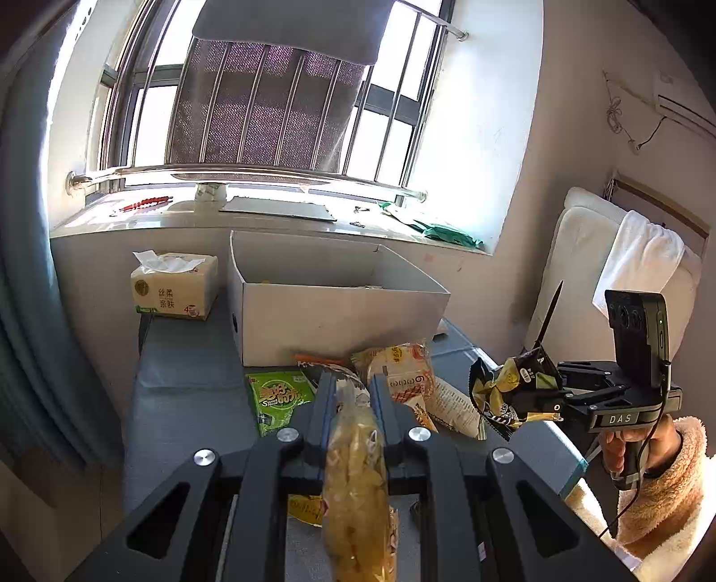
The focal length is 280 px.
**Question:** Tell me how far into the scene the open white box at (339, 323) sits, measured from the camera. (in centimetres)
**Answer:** approximately 33.9 cm

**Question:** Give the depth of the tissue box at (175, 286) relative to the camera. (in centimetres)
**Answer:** approximately 34.6 cm

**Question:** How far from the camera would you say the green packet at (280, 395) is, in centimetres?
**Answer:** approximately 28.9 cm

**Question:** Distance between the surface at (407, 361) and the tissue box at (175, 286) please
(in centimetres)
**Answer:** approximately 34.3 cm

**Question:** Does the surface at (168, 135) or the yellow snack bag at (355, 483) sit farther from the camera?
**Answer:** the surface at (168, 135)

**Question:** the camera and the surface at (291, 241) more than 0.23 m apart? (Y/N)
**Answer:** Y

